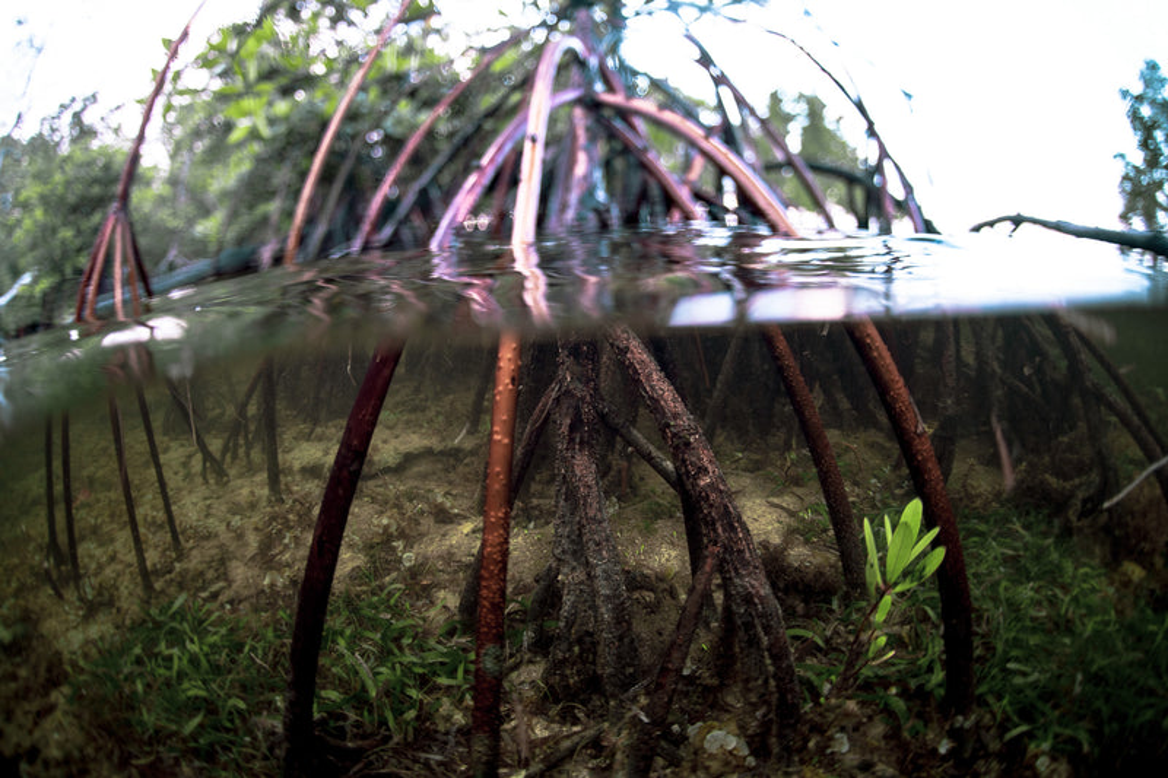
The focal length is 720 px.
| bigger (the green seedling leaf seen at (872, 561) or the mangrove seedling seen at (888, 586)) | The mangrove seedling. |
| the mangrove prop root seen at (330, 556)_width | 4.0 cm. |
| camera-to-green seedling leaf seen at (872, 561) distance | 92.0 cm. |
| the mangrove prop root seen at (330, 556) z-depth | 98.0 cm. |
